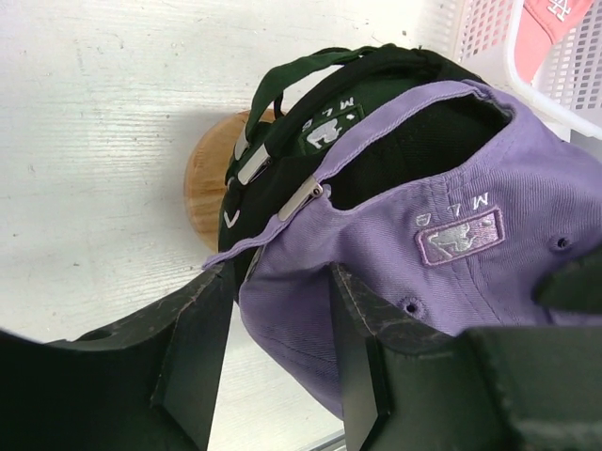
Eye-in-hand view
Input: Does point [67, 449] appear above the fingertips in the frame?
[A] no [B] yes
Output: A
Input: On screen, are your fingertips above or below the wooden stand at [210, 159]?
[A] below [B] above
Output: A
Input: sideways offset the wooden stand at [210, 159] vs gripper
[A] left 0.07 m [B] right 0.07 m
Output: A
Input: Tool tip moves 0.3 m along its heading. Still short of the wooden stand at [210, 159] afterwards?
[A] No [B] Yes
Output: A
